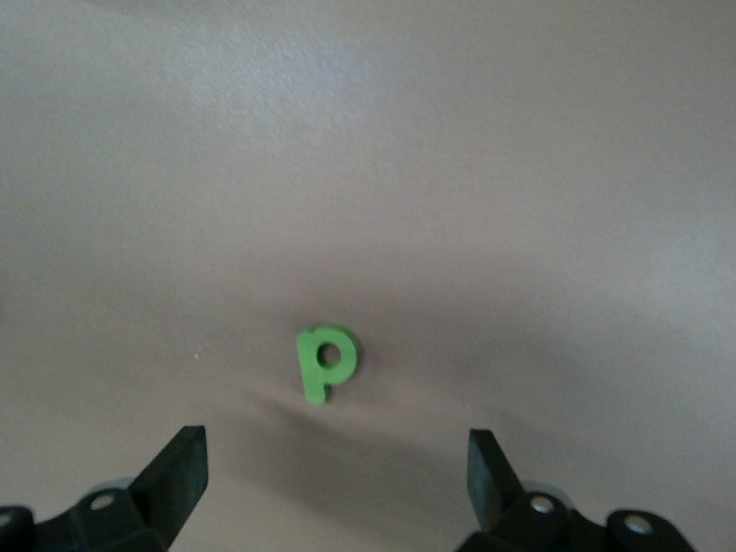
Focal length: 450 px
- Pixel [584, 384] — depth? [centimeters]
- 18.9 cm
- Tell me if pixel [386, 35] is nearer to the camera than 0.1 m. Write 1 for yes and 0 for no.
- 0
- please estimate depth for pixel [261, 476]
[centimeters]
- 20.4 cm
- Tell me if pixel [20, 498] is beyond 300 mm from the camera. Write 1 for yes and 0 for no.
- 0
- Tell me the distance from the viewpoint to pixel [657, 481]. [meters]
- 0.195 m
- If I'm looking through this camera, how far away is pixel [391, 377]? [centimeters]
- 19.3 cm
